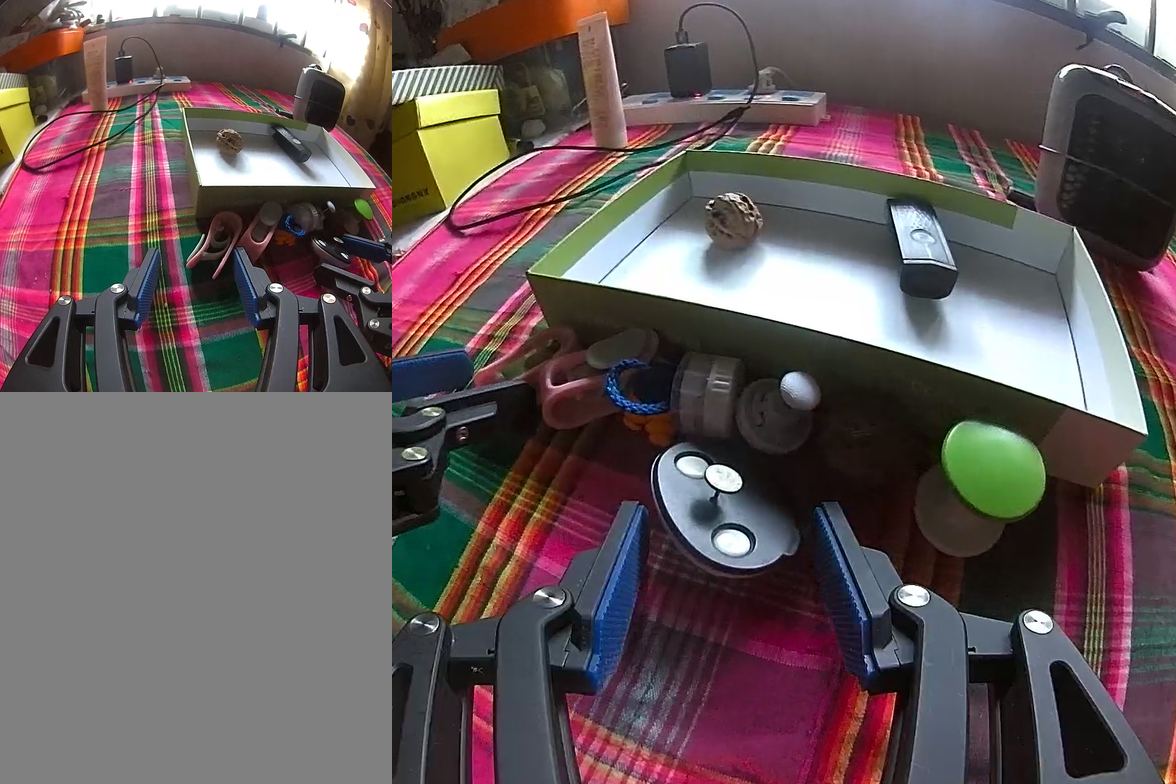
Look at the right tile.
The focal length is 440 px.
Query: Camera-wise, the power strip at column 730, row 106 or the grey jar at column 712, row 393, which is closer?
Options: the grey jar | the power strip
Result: the grey jar
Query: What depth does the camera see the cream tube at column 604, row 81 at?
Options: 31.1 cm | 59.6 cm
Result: 31.1 cm
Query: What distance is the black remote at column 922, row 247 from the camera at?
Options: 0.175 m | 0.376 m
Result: 0.175 m
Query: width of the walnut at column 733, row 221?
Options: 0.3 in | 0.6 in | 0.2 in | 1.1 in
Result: 1.1 in
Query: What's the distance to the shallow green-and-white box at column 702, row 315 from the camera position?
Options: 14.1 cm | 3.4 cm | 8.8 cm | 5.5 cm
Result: 14.1 cm
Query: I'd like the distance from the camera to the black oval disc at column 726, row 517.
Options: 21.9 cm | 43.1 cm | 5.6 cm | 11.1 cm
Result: 11.1 cm
